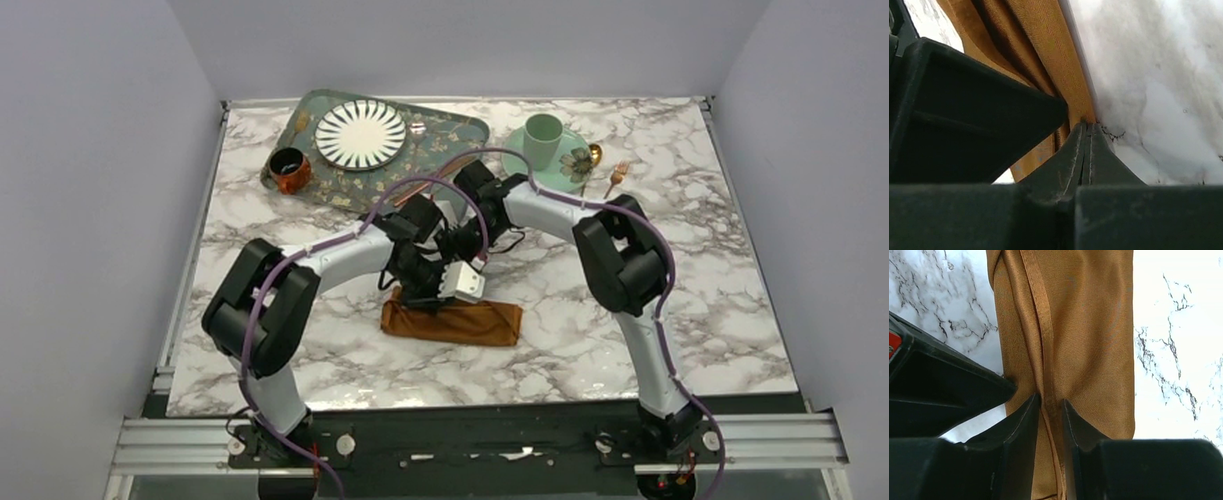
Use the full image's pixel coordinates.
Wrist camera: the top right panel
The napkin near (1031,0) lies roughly 6.7 centimetres from the fingertips.
